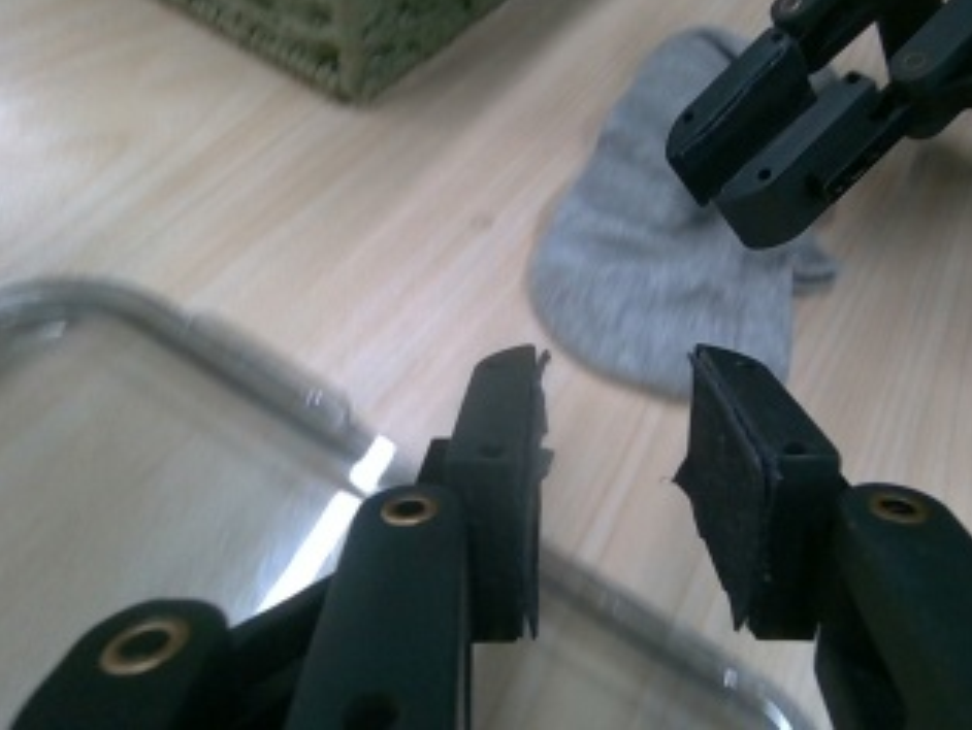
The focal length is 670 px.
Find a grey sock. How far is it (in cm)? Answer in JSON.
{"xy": [648, 286], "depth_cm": 16.6}
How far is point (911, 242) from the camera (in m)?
0.216
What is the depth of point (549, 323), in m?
0.169
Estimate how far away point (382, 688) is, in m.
0.049
